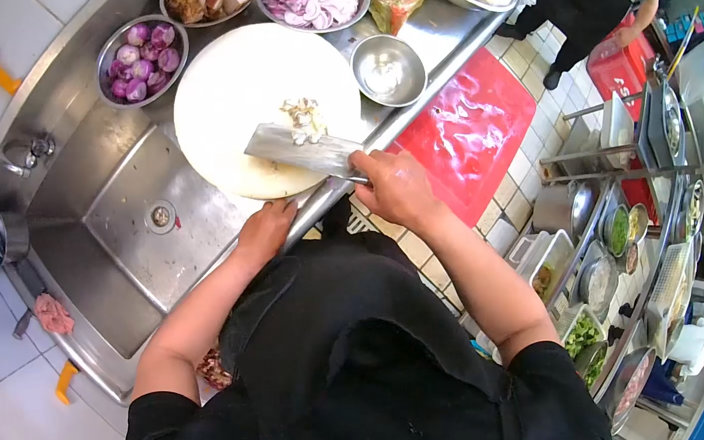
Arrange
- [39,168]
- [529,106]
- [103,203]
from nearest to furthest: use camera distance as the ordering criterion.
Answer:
[39,168], [103,203], [529,106]

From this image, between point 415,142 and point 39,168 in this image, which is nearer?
point 39,168

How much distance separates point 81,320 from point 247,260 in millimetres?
575

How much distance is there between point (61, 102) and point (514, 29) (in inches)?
98.12

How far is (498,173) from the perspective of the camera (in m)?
1.044

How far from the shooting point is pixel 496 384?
0.216 meters

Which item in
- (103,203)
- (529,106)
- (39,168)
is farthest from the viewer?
(529,106)

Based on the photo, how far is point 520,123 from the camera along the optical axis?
1047 mm

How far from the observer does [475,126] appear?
1.005 m

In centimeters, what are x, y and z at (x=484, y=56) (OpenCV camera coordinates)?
(55.1, -63.9, 102.9)

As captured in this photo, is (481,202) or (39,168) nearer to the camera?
(39,168)

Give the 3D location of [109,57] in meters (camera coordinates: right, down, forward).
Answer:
(-0.534, -0.372, 0.459)

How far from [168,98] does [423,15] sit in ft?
2.245

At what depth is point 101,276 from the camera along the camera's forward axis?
847 millimetres

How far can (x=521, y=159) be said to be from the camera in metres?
1.759

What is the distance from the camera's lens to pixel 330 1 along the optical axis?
53.7 centimetres

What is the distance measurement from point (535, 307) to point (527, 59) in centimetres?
211.3

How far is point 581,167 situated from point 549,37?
3.707 feet

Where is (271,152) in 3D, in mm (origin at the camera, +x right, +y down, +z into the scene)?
(-134, -113, 499)

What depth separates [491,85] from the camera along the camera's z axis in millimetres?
1027

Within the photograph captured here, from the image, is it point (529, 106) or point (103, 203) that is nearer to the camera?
point (103, 203)

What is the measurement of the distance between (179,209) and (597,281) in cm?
176.7

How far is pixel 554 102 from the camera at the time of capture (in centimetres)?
178.9
